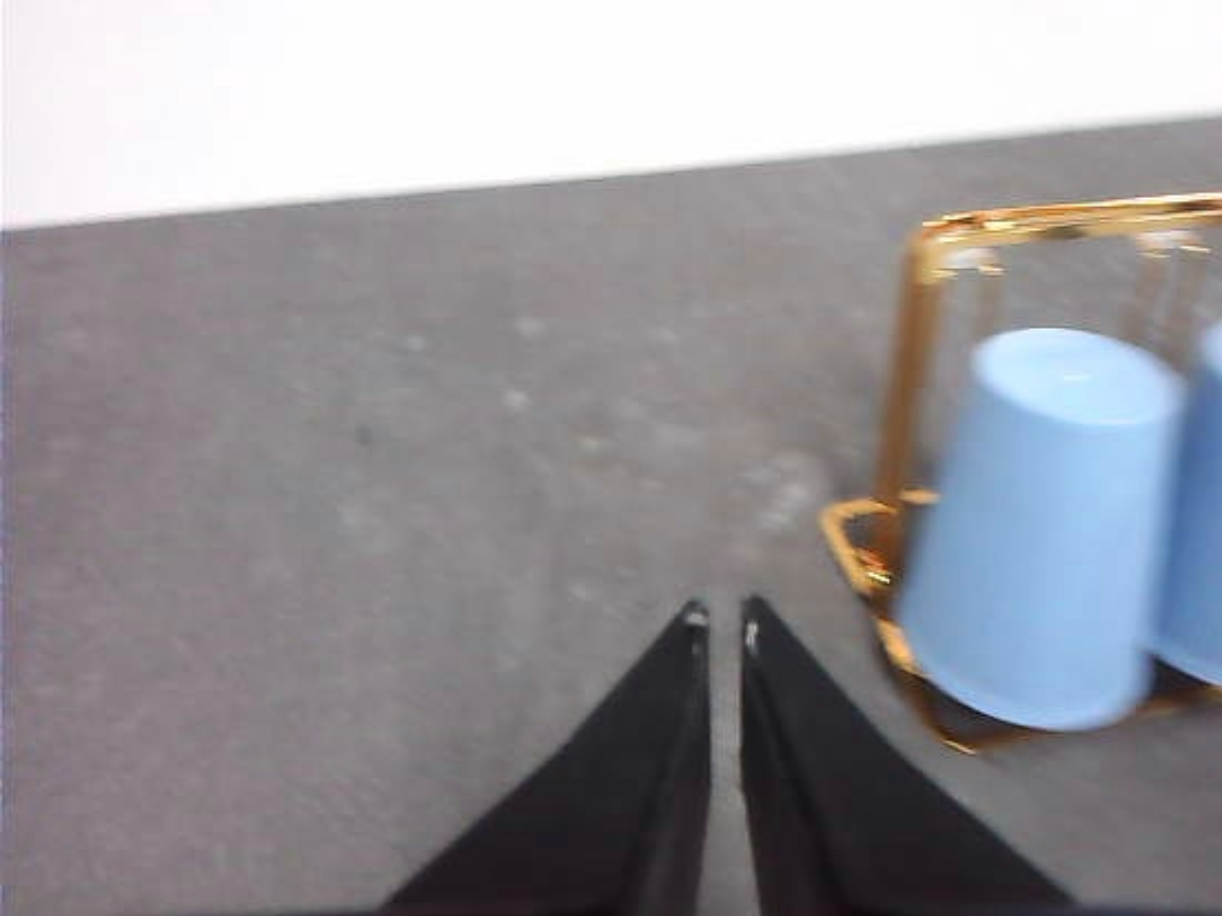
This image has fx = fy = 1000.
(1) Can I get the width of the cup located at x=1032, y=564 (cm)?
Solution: 7.1
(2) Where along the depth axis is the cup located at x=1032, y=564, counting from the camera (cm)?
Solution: 30.3
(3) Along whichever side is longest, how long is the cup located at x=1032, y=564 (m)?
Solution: 0.126
